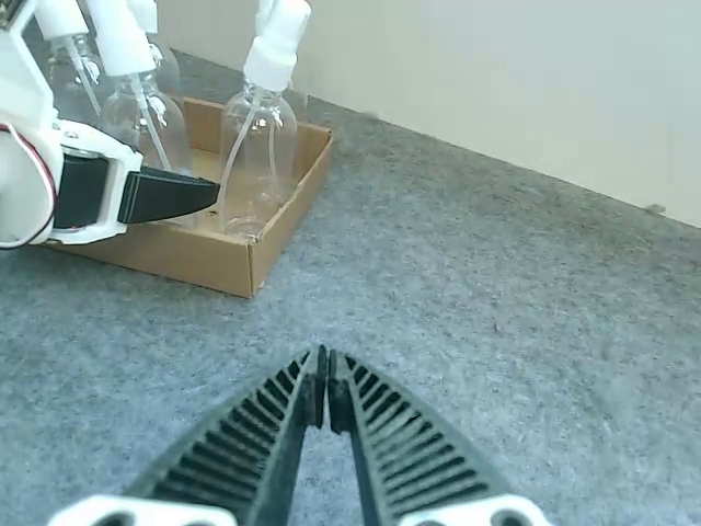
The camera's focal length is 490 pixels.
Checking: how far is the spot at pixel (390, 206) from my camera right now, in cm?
37.3
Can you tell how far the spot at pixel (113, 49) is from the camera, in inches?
9.4
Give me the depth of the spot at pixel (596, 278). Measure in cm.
33.4
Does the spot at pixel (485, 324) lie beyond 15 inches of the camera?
no
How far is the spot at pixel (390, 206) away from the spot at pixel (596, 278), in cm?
15.2
